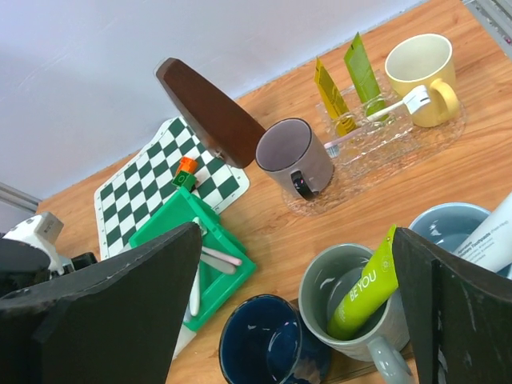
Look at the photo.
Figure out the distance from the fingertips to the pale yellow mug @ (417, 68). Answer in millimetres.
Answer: ~392 millimetres
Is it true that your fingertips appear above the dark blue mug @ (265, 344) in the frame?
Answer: yes
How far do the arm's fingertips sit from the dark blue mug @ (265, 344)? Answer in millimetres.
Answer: ~272 millimetres
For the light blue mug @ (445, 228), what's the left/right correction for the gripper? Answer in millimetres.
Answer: right by 132 millimetres
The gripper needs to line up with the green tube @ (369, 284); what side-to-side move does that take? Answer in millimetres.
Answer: right by 57 millimetres
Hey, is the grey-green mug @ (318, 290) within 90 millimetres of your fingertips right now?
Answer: no
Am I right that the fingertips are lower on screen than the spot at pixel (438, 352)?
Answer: no
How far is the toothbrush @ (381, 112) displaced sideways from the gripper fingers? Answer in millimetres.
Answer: right by 95 millimetres
